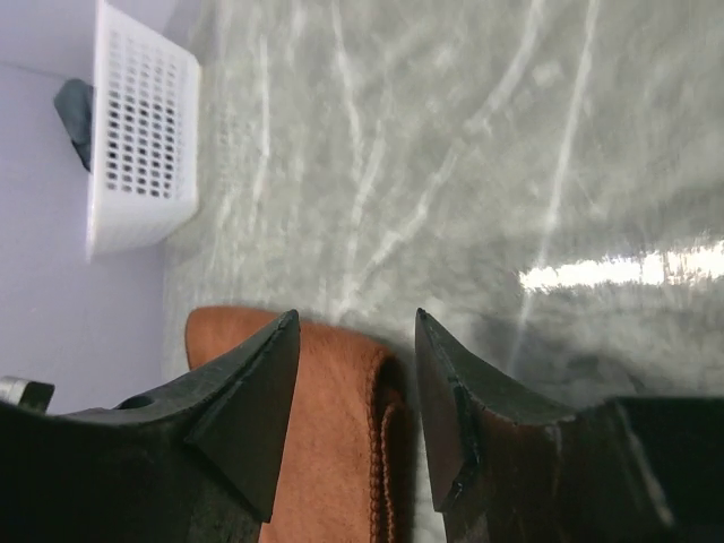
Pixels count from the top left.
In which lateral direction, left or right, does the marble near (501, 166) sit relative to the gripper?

The marble near (501, 166) lies to the gripper's right.

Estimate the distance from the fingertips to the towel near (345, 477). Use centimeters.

From the fingertips, the distance to the towel near (345, 477) comes to 9.6cm.

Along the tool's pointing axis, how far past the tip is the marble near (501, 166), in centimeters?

The axial distance from the jaws to the marble near (501, 166) is 3.7cm.

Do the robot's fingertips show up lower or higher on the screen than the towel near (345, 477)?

The robot's fingertips are higher in the frame.

